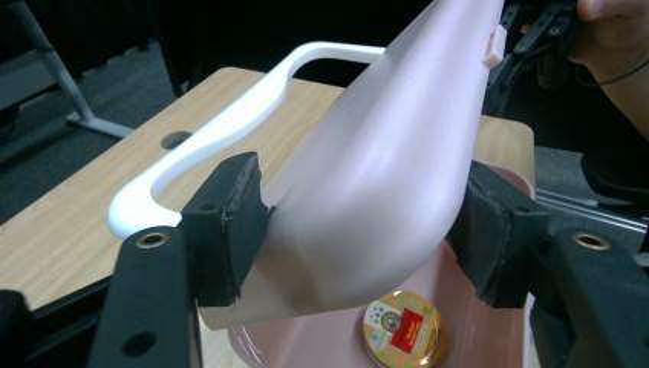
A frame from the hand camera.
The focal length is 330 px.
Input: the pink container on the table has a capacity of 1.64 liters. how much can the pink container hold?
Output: it can hold 1.64 liters.
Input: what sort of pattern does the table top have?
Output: it has a light wood grain pattern.
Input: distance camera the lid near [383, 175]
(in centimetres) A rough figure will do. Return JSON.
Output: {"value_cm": 8}
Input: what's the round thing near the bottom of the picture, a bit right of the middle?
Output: it looks like a small round tin with a gold rim and a red label.
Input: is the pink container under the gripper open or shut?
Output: open
